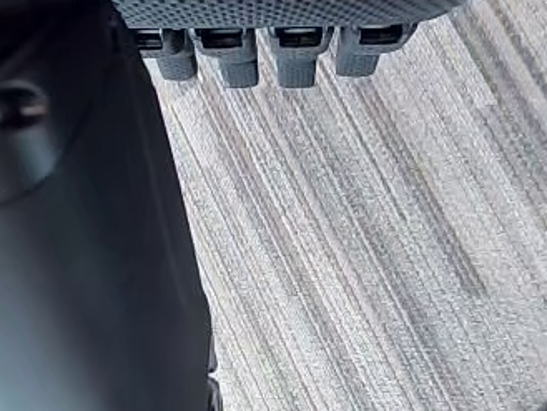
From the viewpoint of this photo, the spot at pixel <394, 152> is sixty-two centimetres away.
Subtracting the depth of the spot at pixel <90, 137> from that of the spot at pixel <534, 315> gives fifty-three centimetres.
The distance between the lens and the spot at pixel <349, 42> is twelve centimetres.
